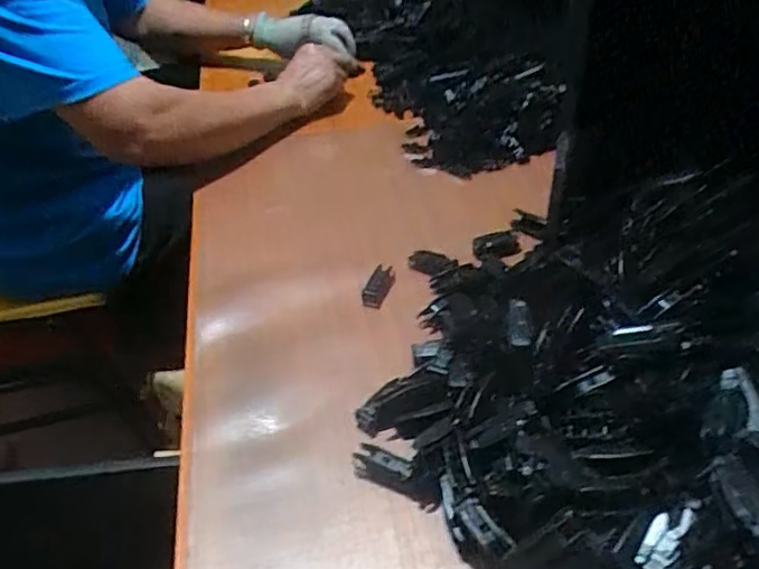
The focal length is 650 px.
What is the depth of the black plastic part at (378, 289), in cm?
60.2
